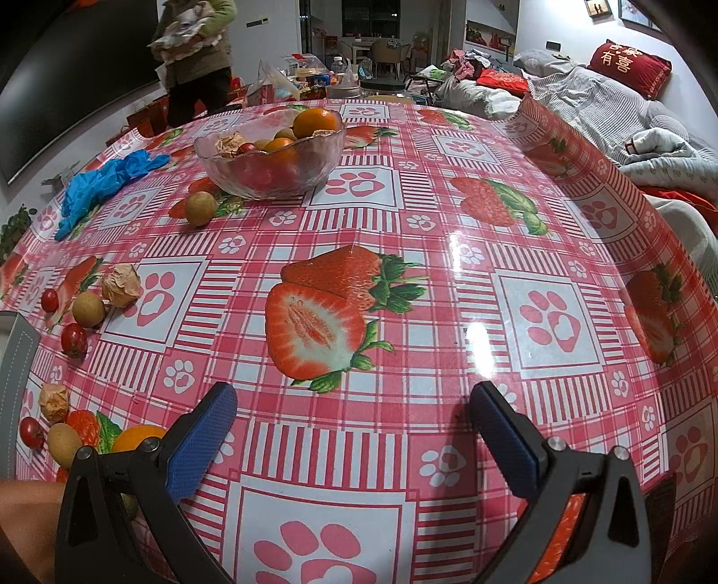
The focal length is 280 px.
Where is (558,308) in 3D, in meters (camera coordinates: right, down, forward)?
(0.130, 0.001, 0.139)

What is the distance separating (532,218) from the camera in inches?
7.60

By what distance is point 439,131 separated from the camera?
30.7 cm

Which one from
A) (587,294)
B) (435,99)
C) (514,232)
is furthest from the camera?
(435,99)

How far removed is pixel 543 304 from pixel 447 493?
12.3 cm

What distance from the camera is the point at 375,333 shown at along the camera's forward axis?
0.432ft

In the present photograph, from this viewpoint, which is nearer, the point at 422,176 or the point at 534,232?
the point at 534,232

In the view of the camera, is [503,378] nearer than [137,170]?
Yes

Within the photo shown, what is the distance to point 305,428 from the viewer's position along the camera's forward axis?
105 mm

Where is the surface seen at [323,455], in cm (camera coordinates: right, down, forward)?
(-1.1, 5.9, 9.9)

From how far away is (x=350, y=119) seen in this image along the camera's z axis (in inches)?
12.84

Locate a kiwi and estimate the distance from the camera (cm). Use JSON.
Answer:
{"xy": [200, 208], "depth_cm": 17.3}

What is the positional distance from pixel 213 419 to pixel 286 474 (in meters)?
0.04

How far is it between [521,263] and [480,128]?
0.32 m

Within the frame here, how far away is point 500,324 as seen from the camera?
5.26 inches

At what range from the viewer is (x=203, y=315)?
13.9 centimetres

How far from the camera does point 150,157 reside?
32.0 cm

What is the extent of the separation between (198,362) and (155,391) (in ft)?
0.10

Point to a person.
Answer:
(198,59)
